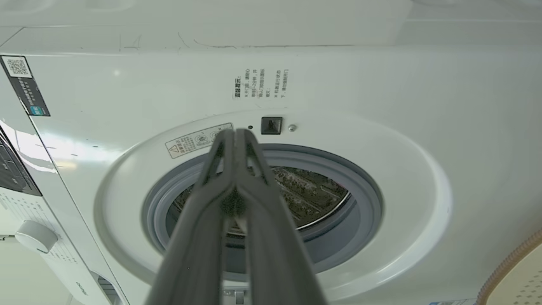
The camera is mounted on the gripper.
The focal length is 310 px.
Which is further off, pixel (x=321, y=129) or pixel (x=314, y=73)?
pixel (x=321, y=129)
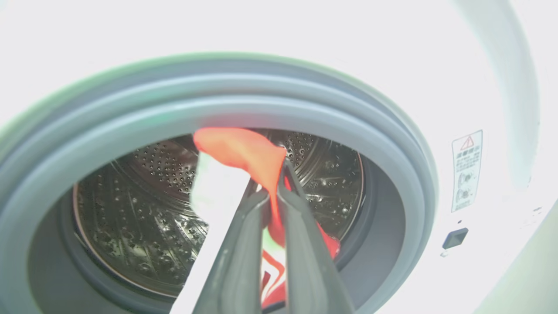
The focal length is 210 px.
Which is further off, pixel (x=352, y=141) or pixel (x=491, y=265)?
pixel (x=491, y=265)
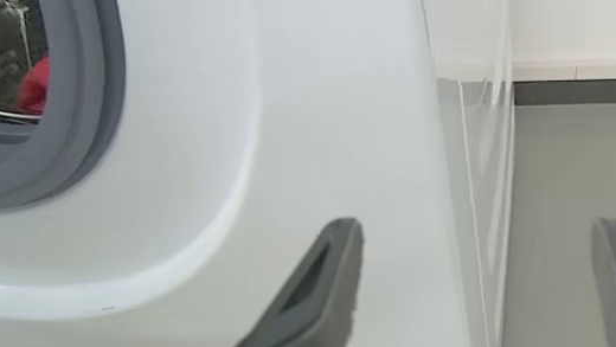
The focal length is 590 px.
Which is further off, pixel (x=351, y=159) or pixel (x=591, y=34)?
pixel (x=591, y=34)
